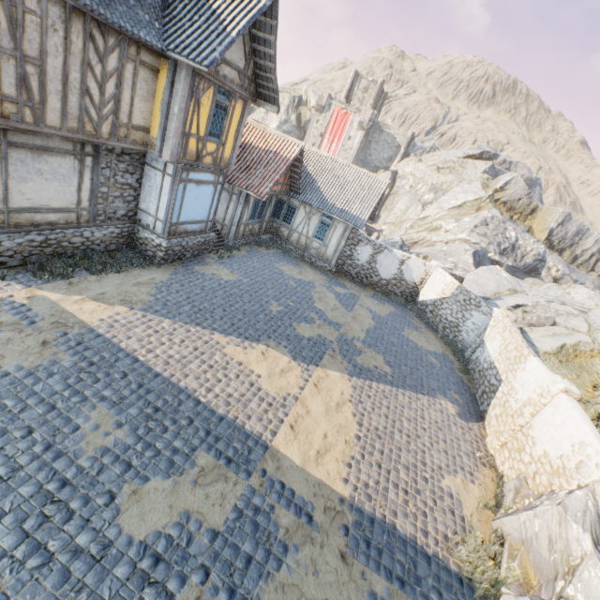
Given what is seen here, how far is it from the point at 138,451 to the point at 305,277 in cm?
1266

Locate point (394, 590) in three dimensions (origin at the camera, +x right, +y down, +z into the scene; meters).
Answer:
(1.73, 5.33, 5.52)

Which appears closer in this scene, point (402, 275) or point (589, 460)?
point (589, 460)

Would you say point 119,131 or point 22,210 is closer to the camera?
point 22,210

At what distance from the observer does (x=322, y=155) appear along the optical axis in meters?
19.9

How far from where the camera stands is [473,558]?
6465 mm

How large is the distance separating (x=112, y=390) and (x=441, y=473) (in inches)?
346

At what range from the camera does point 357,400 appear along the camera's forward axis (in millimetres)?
9727

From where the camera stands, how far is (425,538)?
6594 mm

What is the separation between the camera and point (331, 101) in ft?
153

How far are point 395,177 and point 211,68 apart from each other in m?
44.4

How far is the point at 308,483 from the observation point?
262 inches

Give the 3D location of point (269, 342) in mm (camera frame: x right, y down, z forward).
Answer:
(-1077, 1507, 10602)

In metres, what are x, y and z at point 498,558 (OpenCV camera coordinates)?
(4.41, 5.75, 6.68)

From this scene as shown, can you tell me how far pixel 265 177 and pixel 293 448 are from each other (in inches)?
505

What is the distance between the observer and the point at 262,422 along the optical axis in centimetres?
758

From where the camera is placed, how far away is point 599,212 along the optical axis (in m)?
64.4

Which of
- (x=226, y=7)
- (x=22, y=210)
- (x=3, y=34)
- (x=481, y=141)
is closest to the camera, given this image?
(x=3, y=34)

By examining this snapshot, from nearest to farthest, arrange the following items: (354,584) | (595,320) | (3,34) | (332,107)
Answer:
(354,584), (3,34), (595,320), (332,107)

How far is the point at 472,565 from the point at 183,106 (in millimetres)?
14697

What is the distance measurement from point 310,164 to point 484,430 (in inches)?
681

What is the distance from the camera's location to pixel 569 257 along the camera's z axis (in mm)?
31438

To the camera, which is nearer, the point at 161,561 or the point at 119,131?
the point at 161,561
